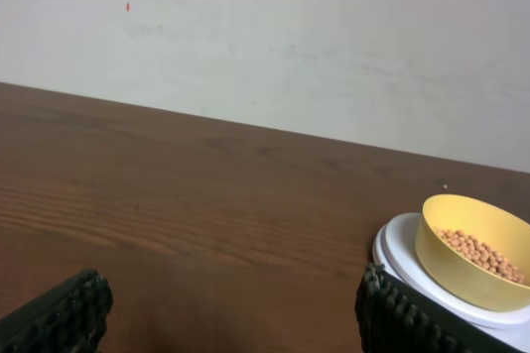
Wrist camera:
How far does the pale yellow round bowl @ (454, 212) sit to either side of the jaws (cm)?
23.2 cm to the right
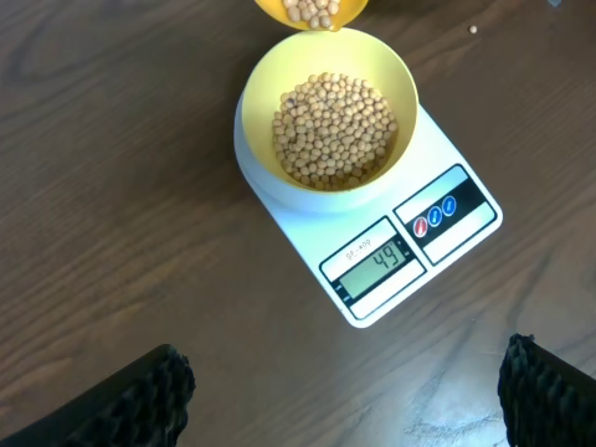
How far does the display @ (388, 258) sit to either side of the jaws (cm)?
3.4 cm to the right
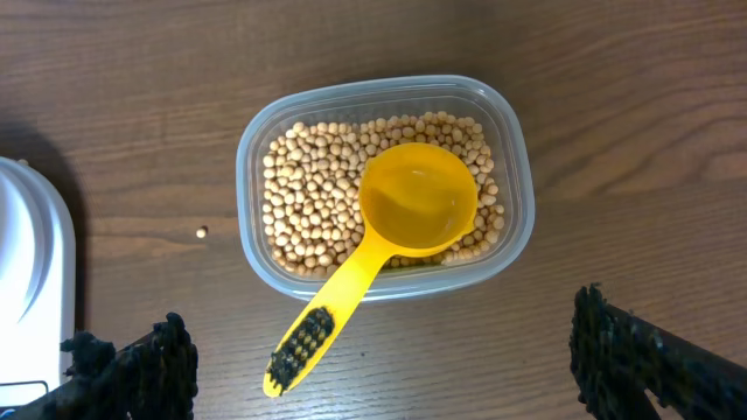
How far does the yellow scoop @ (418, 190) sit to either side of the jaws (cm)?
2.7 cm to the right
